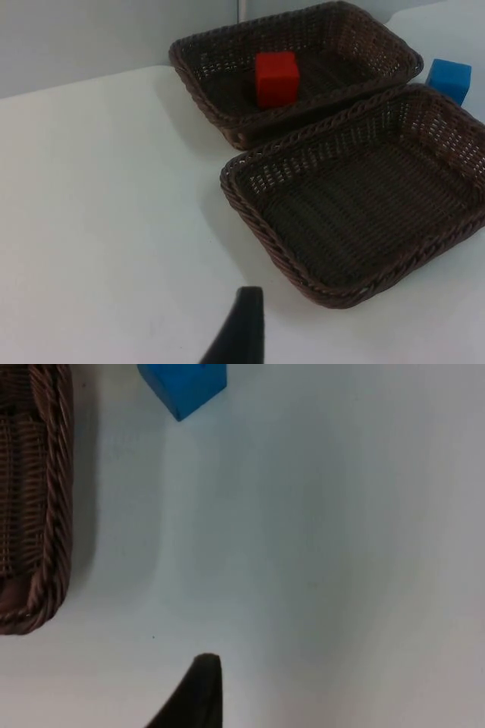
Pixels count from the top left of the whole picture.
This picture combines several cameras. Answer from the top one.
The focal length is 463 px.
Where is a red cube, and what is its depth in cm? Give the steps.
Pixel: (276, 77)
Endpoints: (256, 81), (299, 78)
Size in the image = sqrt((299 - 256)^2 + (81 - 78)^2) = 43 px
Real size: about 5.4 cm
Distance from the camera = focal length * real size / size in the image = 463 * 5.4 / 43 = 58.1 cm
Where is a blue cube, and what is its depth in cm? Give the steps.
Pixel: (449, 77)
Endpoints: (429, 73), (469, 87)
Size in the image = sqrt((469 - 429)^2 + (87 - 73)^2) = 42 px
Real size: about 5.1 cm
Distance from the camera = focal length * real size / size in the image = 463 * 5.1 / 42 = 56.2 cm
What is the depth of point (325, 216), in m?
0.496
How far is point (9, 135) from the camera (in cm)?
59.5
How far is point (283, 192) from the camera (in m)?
0.515
